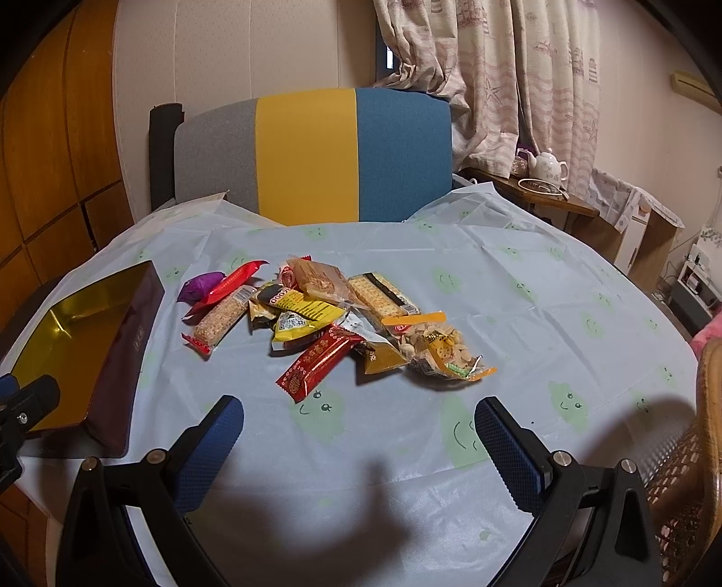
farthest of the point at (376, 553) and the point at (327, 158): The point at (327, 158).
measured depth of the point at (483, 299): 0.333 m.
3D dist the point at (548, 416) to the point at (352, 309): 0.226 m.
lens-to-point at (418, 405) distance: 0.217 m.
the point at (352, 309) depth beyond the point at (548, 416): 0.092 m.
